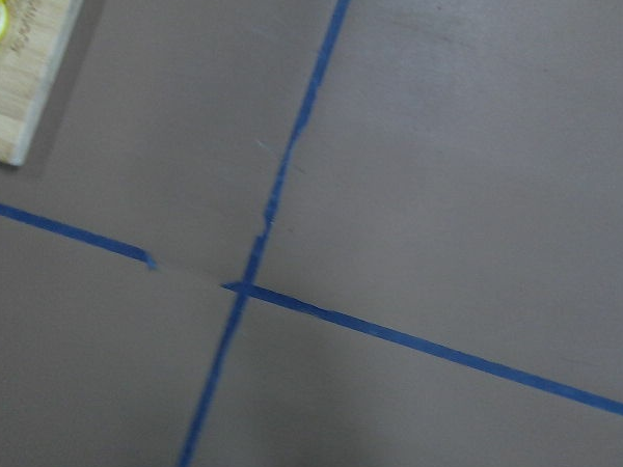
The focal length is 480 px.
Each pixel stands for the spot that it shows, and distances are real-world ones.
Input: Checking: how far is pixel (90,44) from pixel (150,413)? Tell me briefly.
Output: roughly 31.1 centimetres
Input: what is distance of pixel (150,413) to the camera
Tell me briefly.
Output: The depth is 40.5 centimetres.
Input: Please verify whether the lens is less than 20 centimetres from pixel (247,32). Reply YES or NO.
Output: NO
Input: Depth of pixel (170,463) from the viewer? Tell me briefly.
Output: Somewhere near 40.6 centimetres.
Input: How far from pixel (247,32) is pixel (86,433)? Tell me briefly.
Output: Close to 36.1 centimetres.
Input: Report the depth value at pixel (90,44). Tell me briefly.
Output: Estimated at 39.7 centimetres.
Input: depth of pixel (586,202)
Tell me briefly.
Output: Pixel (586,202) sits about 38.7 centimetres away.
